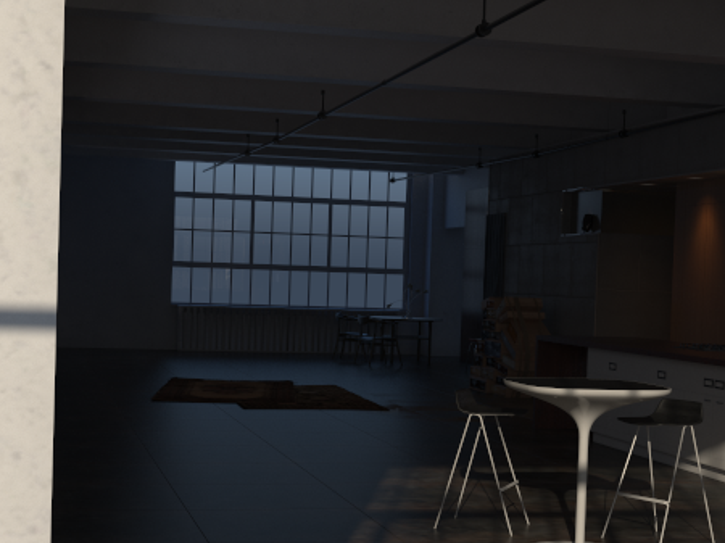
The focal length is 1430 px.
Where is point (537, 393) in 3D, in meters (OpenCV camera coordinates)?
(0.93, 0.65, 7.58)

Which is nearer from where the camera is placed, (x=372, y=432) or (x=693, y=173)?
(x=372, y=432)

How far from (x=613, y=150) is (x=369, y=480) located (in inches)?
318

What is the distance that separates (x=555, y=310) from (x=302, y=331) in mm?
9249

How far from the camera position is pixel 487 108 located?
17773mm

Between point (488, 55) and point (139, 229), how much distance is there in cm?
1343

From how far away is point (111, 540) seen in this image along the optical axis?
781 centimetres

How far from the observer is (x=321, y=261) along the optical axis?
27.8 meters

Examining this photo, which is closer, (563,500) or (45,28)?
(45,28)

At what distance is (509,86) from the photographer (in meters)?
14.8

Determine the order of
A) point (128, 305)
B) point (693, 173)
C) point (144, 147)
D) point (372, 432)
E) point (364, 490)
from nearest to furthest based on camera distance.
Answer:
point (364, 490) < point (372, 432) < point (693, 173) < point (144, 147) < point (128, 305)

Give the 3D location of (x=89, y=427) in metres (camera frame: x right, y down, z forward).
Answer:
(-2.55, 1.46, 13.33)

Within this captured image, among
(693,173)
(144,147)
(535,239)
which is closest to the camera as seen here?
(693,173)

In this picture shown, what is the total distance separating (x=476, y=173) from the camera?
26.0 m

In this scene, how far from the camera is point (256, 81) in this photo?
17.1 meters

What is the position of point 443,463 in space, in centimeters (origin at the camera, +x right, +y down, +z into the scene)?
(67, 157, 1158)

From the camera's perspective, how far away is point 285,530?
8.27 m

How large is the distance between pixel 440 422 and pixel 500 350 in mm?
4127

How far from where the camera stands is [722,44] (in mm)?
12186

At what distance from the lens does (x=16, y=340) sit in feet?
7.89

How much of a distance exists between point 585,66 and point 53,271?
42.8 ft

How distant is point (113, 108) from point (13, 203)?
17457 mm

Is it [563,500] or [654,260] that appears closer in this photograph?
[563,500]
